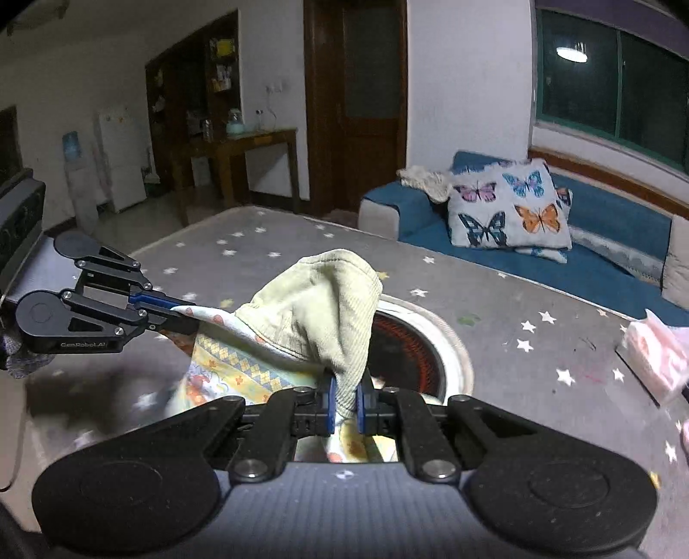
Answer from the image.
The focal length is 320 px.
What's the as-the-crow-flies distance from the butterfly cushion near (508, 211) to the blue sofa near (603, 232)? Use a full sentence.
Measured in 3D, the distance from the butterfly cushion near (508, 211) to the blue sofa near (603, 232) is 0.64 metres.
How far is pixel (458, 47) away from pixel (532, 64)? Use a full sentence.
From pixel (458, 47) to pixel (532, 64) it is 0.45 metres.
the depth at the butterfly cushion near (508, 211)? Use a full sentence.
Measured from the camera, the butterfly cushion near (508, 211) is 1.30 metres away.
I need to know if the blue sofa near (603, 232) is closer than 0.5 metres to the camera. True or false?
False.
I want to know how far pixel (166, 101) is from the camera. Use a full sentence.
Pixel (166, 101) is at a depth of 3.16 metres.
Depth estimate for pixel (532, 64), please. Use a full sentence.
Seen from the camera, pixel (532, 64) lies at a depth of 1.21 metres.
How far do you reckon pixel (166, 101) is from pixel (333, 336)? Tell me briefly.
Straight-line distance, pixel (166, 101) to pixel (333, 336): 4.68 metres.
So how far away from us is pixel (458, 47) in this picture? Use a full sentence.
The depth of pixel (458, 47) is 1.36 metres.
